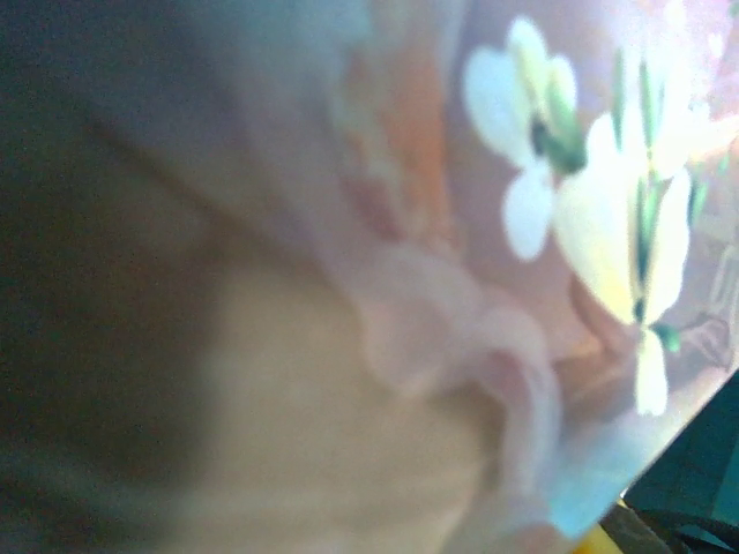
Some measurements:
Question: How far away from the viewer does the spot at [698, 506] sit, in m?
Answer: It's 0.517 m away.

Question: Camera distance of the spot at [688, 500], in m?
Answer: Close to 0.523 m.

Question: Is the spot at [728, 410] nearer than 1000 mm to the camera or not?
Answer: yes

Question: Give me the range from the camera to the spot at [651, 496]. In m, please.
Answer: Somewhere near 0.543 m.

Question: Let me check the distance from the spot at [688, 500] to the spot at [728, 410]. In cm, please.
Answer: Just about 11.5 cm.

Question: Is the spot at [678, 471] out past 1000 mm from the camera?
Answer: no

